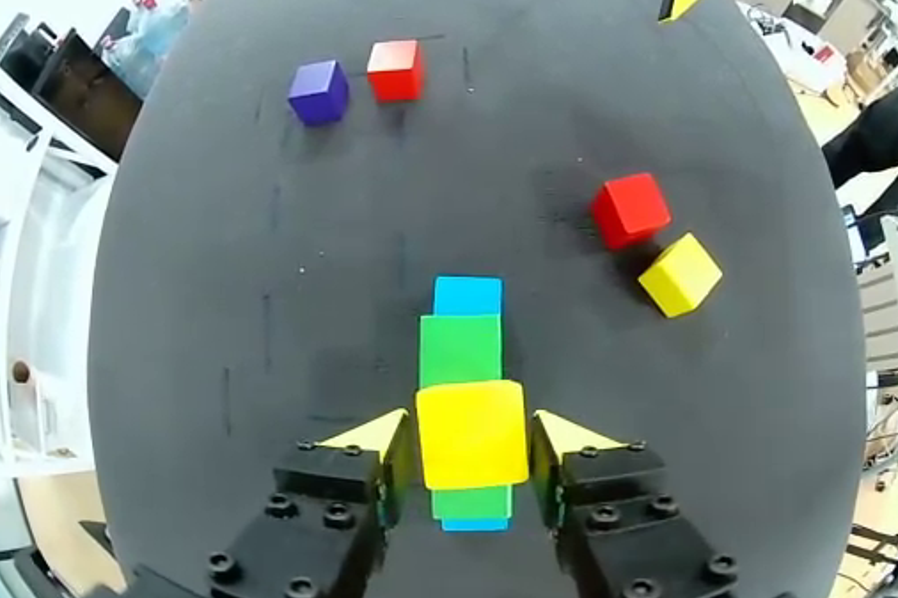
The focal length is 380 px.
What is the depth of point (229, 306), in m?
0.203
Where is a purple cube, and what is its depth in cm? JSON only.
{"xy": [320, 89], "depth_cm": 20.3}
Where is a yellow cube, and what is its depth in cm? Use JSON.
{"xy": [474, 426], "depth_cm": 10.0}
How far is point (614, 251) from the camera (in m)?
0.207
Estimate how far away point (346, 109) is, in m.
0.235
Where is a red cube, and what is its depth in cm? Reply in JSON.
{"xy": [394, 70], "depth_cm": 20.7}
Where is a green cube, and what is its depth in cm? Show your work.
Location: (462, 346)
Edges: (419, 352), (501, 352)
Span in pixels = 501 - 419 = 82 px
Actual span ≈ 3.1 cm
Depth = focal length × actual span / span in pixels = 380 × 3.1 / 82 = 14.4 cm
